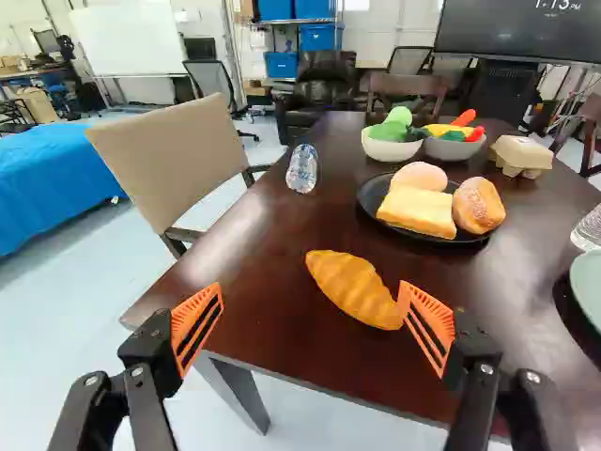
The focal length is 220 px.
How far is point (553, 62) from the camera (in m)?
2.124
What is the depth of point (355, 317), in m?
0.250
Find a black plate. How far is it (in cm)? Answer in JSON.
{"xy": [372, 192], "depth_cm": 47.1}
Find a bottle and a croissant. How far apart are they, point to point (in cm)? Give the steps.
Bottle: at (301, 174), depth ≈ 46.8 cm
Croissant: at (347, 277), depth ≈ 25.4 cm
Offset across the image ≈ 18.4 cm
Depth offset = 46.8 - 25.4 = 21.4 cm
Distance = √(offset across the image² + depth offset²) = √(18.4² + 21.4²) = 28.2 cm
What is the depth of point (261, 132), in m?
3.336
